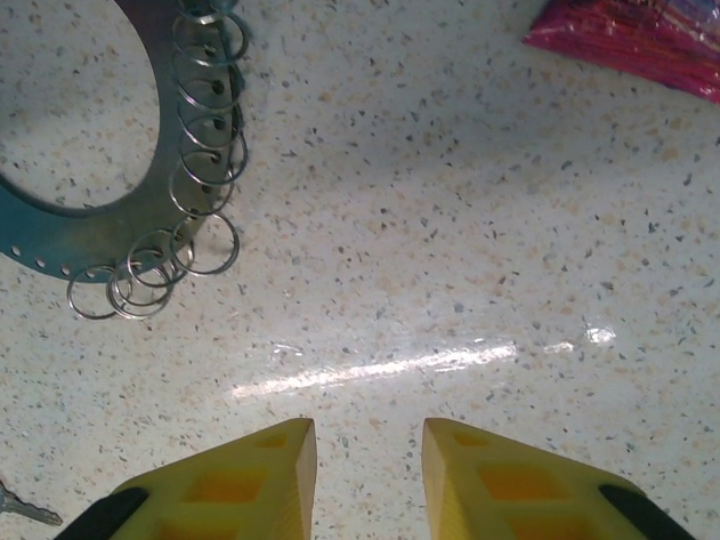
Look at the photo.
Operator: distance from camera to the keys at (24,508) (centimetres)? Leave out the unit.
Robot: 23.5
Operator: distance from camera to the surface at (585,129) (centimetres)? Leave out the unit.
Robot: 13.7
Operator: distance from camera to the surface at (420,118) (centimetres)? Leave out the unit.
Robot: 14.5
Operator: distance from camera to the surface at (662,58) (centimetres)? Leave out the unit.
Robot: 11.7
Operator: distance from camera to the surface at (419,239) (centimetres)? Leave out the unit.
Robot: 15.7
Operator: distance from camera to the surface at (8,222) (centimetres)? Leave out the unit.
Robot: 17.9
